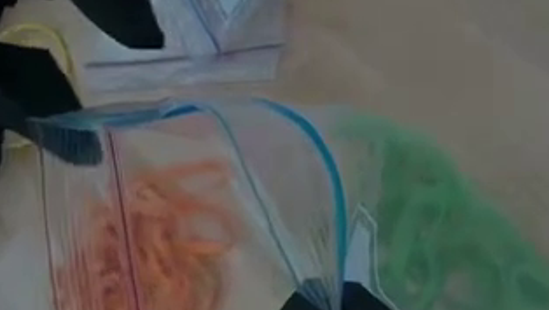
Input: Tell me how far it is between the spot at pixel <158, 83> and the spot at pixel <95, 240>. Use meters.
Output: about 0.109 meters
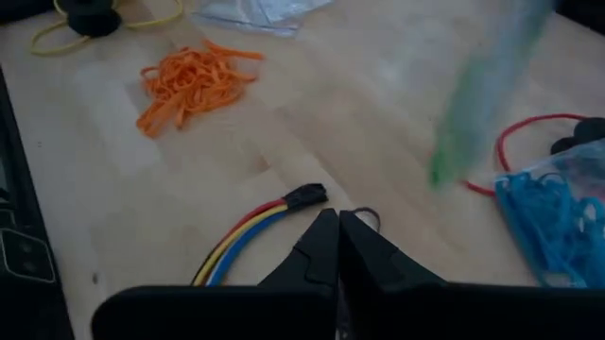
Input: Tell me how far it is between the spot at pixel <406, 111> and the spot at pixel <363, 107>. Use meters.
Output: about 0.049 meters
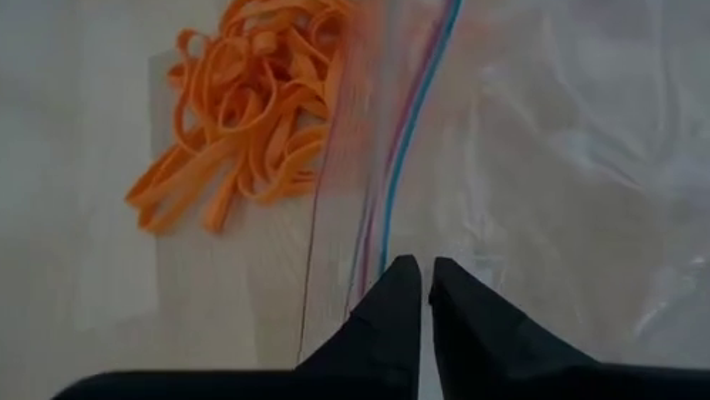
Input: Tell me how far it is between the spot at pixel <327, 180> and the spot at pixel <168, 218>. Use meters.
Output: about 0.076 meters
